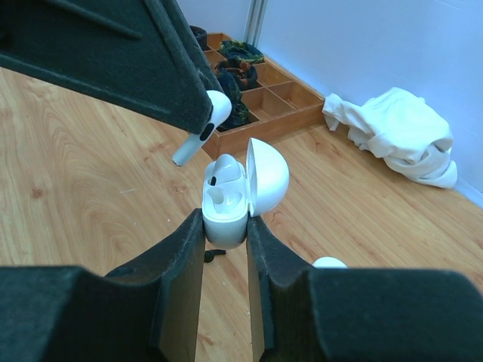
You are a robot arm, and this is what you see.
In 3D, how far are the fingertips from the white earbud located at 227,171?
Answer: 24 millimetres
